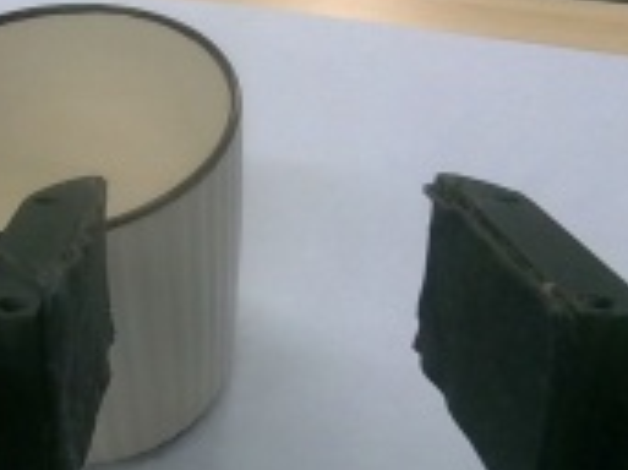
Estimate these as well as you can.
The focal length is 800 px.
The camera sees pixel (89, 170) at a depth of 22.6 cm.
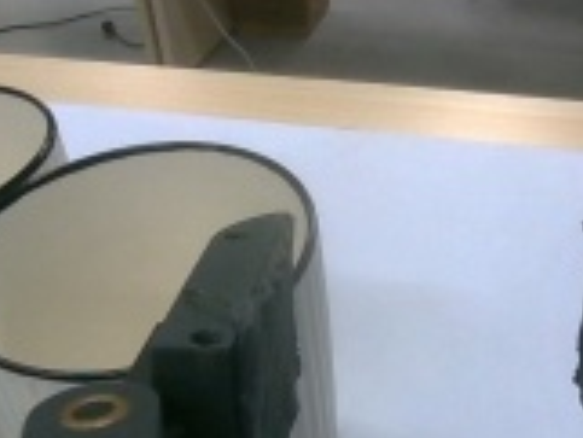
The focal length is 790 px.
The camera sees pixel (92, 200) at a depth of 22.4 cm.
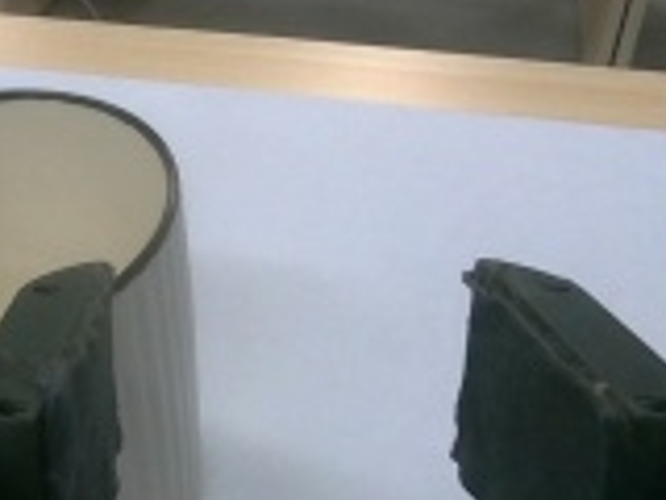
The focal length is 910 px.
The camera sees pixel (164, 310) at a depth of 17.7 cm.
